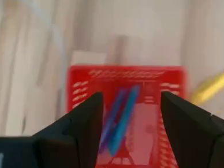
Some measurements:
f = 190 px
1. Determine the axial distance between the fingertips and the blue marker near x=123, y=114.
about 9.5 centimeters
